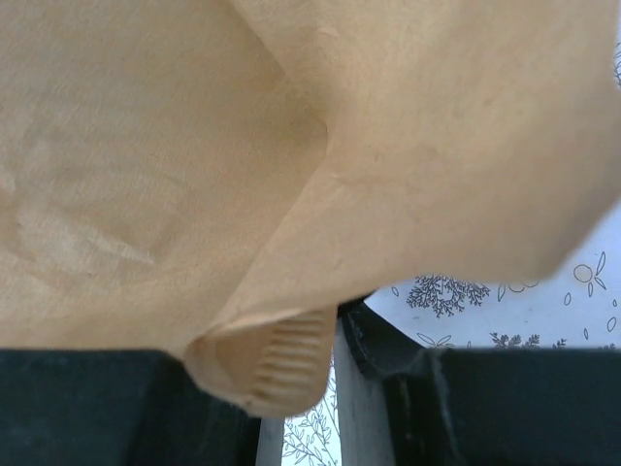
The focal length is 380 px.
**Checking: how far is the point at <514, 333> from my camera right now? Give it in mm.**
About 192 mm.

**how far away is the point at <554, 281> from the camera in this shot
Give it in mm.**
About 188 mm.

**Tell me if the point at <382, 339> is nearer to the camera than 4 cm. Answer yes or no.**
No.

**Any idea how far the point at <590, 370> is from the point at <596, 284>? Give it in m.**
About 0.190 m.

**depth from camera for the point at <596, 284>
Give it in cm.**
About 18.3 cm.

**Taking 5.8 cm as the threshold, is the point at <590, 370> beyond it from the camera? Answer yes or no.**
No.

